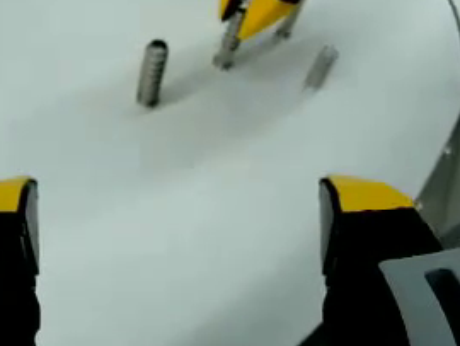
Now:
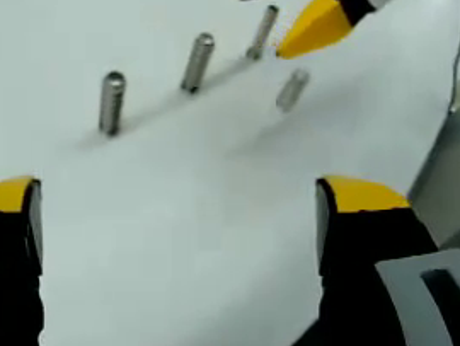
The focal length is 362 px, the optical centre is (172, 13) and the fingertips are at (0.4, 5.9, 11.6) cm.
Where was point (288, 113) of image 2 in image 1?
[317, 90]
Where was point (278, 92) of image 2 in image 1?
[307, 71]
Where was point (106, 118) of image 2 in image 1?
[145, 88]
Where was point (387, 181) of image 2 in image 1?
[394, 177]
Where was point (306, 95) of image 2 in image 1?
[333, 74]
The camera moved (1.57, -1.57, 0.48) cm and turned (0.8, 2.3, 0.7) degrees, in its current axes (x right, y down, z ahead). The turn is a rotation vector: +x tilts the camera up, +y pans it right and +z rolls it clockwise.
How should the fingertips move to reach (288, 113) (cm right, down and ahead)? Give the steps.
In image 1: (317, 90)
Lens distortion: large, but it mostly cancels out here
With the camera's turn undone = (317, 90) rotated by (-0.8, -2.3, -0.7) degrees = (302, 92)
Parallax in y = 92 - 113 = -21 px
Pixels from centre = 92 - 13 = 79 px
Depth = (focal length * move down - pixels from centre * move ahead) / parallax = (362 * (-1.57) - 79 * 0.48) / (-21) = (-568.34 - 37.92) / (-21) = -606.26 / (-21) = 28.9 cm
Right of the camera ~ 9.9 cm
Down from the camera ~ 8.5 cm
From the fingertips = (right, down, depth) - fingertips = (9.9, 8.5, 28.9) - (0.4, 5.9, 11.6) = (9.5, 2.6, 17.3) cm
Between the fingers? no
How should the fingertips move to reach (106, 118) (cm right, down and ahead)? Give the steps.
In image 1: (145, 88)
Lens distortion: too large to triangulate
Depth by eye ~ 23.5 cm
Right of the camera ~ -4.5 cm
Down from the camera ~ 7.1 cm
From the fingertips = (right, down, depth) - fingertips = (-4.5, 7.1, 23.5) - (0.4, 5.9, 11.6) = (-4.9, 1.2, 11.9) cm
Between the fingers? no
